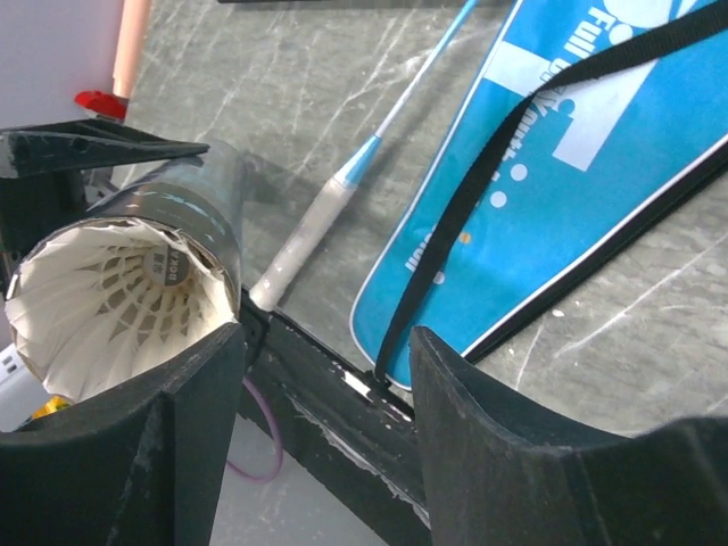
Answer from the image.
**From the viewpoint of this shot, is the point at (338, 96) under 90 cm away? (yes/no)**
yes

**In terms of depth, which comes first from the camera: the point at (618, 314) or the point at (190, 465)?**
The point at (190, 465), it seems.

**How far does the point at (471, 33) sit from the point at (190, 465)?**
38.9 cm

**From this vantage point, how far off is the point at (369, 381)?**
Roughly 45.7 cm from the viewpoint.

